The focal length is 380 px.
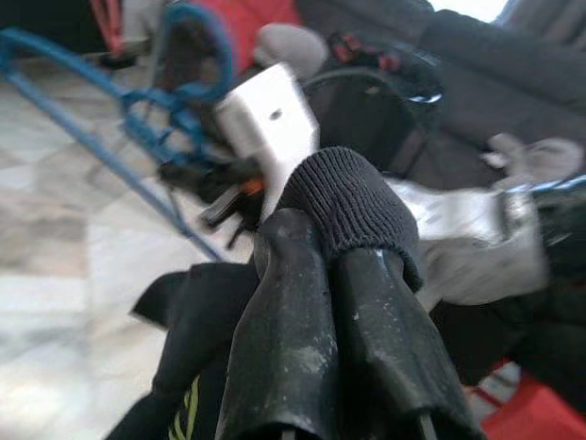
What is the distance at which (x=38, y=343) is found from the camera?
873 mm

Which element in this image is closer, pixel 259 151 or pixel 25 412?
pixel 259 151

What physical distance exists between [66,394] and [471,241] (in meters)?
0.93

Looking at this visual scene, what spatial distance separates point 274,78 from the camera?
0.20 meters

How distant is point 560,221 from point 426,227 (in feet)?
0.25

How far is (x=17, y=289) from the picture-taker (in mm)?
941

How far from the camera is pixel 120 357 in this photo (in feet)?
2.94

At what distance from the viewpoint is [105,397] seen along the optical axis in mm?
837

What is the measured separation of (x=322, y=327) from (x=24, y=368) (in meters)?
1.03

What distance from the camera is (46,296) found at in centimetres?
94.8

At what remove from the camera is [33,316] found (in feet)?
2.98

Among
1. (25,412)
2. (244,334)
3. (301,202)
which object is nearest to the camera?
(244,334)

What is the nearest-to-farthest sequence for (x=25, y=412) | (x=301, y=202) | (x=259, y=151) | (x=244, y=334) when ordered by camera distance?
(x=244, y=334)
(x=301, y=202)
(x=259, y=151)
(x=25, y=412)

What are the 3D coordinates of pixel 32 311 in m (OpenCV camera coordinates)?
(-0.633, 0.221, 0.915)

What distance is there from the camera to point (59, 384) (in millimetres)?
832

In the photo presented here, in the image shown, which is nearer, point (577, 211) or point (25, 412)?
point (577, 211)

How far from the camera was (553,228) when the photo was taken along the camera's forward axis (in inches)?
8.62

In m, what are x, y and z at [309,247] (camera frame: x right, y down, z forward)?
(0.003, 0.006, 0.076)

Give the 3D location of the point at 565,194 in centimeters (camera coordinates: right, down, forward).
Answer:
(16.3, -1.6, 22.6)

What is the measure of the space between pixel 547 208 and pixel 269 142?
168mm

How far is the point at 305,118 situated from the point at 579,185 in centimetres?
17.1

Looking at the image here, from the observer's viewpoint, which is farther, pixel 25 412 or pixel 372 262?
pixel 25 412

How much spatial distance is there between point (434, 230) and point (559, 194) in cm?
7.9
